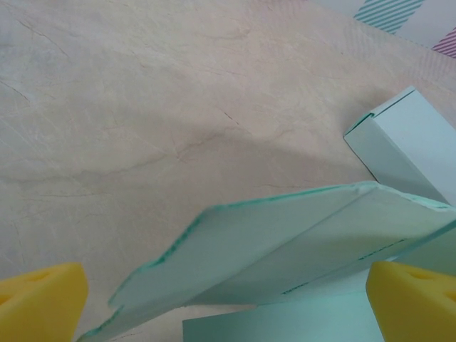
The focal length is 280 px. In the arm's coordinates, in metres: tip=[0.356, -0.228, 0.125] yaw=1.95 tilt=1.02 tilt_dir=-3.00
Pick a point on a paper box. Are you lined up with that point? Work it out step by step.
Paper box: pixel (404, 142)
Where the gripper would land if it went straight down: (167, 304)
Offset right in the image: about 0.205 m
Offset up in the image: about 0.141 m
Image right, in the arm's axes = (cos(yaw), sin(yaw)) = (cos(1.95), sin(1.95)) = (-0.370, 0.929)
Image up, in the arm's axes = (-sin(yaw), cos(yaw)) = (-0.929, -0.370)
Move = offset right * image right + offset up * image up = 0.205 * (-0.370, 0.929) + 0.141 * (-0.929, -0.370) = (-0.207, 0.138) m
Target = tip + move = (0.356, -0.228) + (-0.207, 0.138) = (0.149, -0.090) m
Length of the move = sqrt((-0.207)^2 + 0.138^2) = 0.249 m
Lined up (within 0.02 m)? 0.249 >= 0.02, so no
